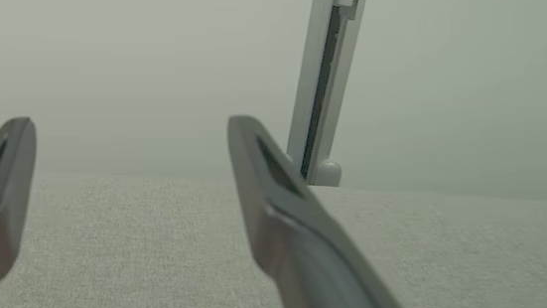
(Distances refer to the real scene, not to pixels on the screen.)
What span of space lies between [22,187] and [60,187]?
1.233 feet

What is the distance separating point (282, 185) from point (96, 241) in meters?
0.302

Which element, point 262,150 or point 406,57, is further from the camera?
point 406,57

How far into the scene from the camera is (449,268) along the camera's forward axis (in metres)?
0.405

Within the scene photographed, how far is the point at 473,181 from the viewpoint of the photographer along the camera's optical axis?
0.905 metres

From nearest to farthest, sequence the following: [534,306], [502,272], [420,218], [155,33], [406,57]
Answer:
[534,306] < [502,272] < [420,218] < [155,33] < [406,57]

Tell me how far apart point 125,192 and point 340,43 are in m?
0.444

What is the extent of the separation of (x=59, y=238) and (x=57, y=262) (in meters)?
0.030

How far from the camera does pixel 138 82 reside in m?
0.723

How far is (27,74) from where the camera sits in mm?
677

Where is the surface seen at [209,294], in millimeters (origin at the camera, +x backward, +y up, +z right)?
(-331, -92, -42)

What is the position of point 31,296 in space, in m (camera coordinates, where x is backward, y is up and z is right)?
(-0.295, -0.094, -0.152)

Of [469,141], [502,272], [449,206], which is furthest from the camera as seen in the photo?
[469,141]

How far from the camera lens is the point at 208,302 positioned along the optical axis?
1.064 feet

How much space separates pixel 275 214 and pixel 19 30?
69.6cm

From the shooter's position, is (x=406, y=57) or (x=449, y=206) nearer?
(x=449, y=206)

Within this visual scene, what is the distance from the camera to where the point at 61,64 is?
2.236 feet

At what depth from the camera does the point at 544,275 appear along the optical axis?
42.2 centimetres

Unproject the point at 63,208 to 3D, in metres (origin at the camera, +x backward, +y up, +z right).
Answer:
(-0.393, -0.049, -0.176)

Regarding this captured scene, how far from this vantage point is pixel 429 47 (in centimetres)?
77.9

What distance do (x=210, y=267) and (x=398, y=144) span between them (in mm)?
557

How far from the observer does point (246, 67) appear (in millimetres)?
748

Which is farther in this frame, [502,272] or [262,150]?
[502,272]
